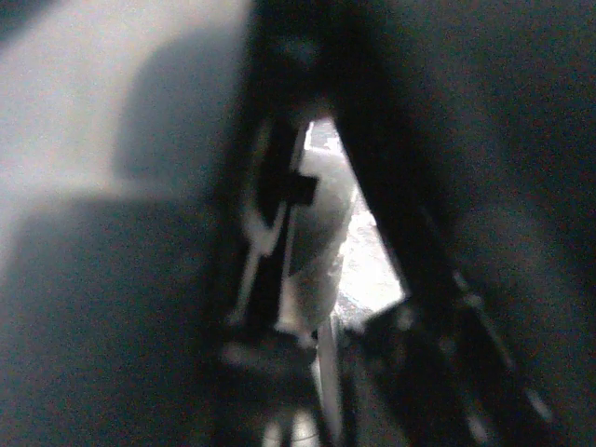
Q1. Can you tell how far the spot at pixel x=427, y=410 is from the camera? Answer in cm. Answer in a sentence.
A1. The camera is separated from the spot at pixel x=427, y=410 by 3.0 centimetres.

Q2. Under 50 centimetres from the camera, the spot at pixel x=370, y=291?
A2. yes

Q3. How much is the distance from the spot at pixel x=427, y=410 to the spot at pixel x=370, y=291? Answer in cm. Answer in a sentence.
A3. The distance from the spot at pixel x=427, y=410 to the spot at pixel x=370, y=291 is 31.5 centimetres.

